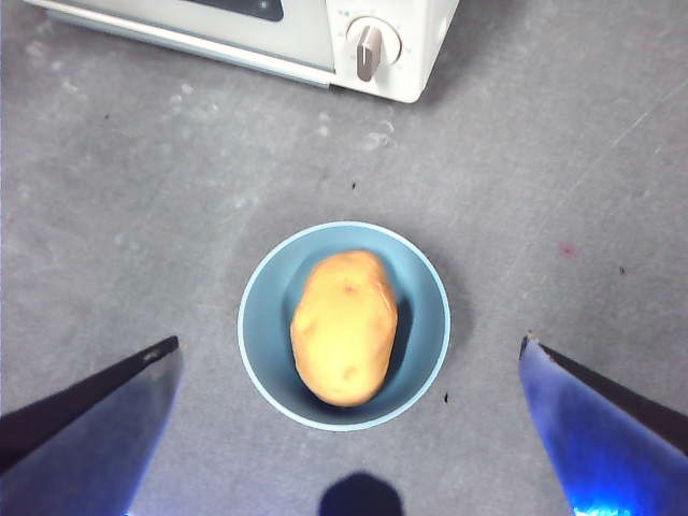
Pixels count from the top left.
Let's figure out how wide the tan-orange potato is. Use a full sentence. To grasp the tan-orange potato, the gripper must open about 2.3 inches.
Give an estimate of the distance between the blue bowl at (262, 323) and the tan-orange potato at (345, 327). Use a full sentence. Going straight from the blue bowl to the tan-orange potato covers 2.0 inches.
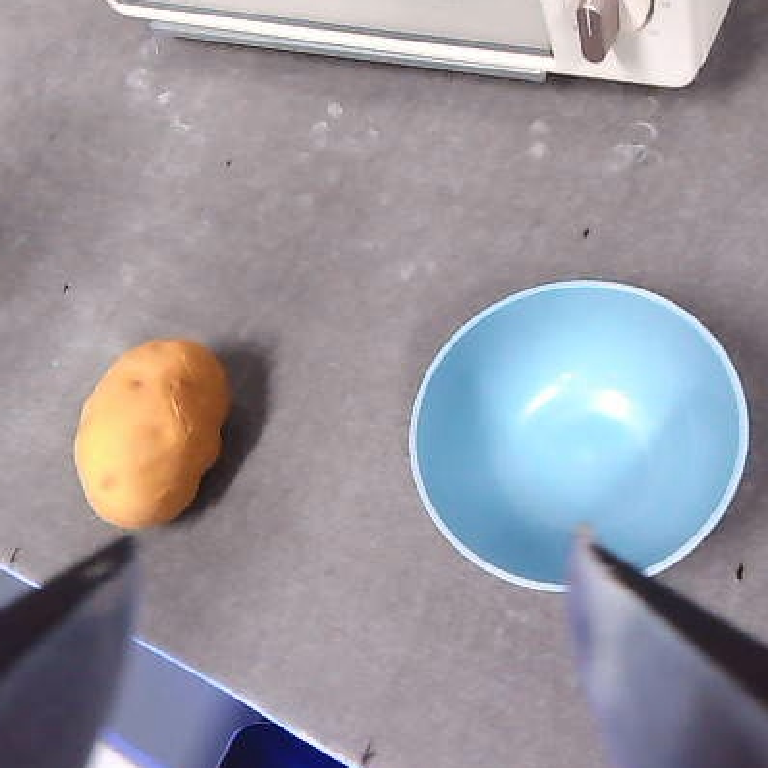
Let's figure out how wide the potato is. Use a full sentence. To grasp the potato, the gripper must open about 2.6 inches.
